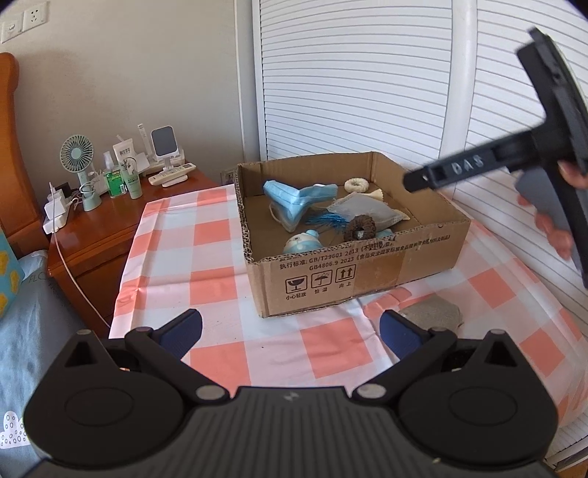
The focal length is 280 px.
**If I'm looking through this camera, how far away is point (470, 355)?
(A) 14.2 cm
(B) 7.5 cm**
(B)

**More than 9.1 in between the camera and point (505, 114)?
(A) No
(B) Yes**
(B)

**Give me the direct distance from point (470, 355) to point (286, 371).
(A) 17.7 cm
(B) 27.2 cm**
(A)

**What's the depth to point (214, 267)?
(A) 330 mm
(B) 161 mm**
(A)

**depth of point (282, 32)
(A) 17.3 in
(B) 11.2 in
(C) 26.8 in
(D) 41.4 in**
(C)

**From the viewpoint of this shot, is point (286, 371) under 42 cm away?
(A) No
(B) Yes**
(B)

